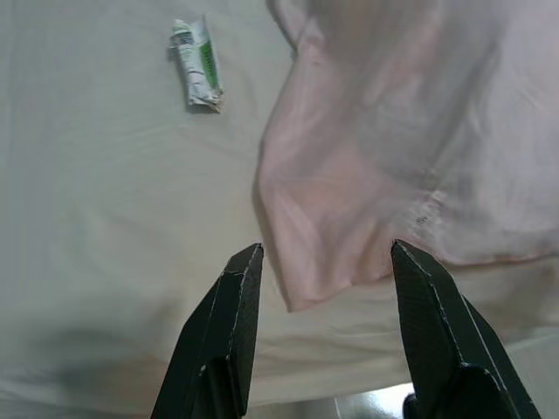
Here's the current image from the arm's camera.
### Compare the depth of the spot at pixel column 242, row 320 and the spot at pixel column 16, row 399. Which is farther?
The spot at pixel column 16, row 399

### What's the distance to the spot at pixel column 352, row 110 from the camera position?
28.6 cm

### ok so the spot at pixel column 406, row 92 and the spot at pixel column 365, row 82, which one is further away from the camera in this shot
The spot at pixel column 365, row 82

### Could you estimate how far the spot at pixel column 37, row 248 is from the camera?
27.6 cm

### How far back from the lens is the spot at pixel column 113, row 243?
28.0 cm

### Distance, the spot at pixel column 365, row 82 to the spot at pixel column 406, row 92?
4.9 cm

